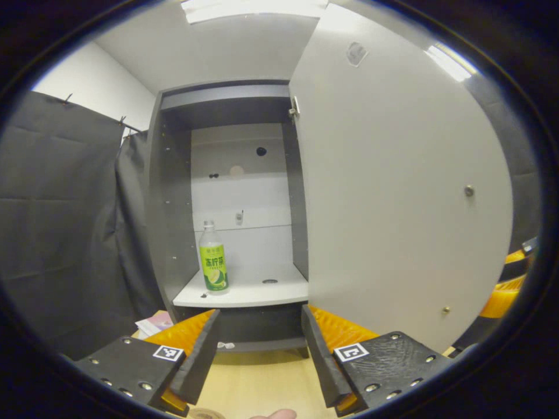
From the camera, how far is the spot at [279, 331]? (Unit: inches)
19.8 in
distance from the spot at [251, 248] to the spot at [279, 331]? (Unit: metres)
0.372 m
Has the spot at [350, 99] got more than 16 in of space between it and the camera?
no
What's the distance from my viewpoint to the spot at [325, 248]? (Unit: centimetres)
33.7 cm
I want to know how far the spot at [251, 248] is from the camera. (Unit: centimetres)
69.0 cm
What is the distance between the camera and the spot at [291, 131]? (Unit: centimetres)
55.1 cm
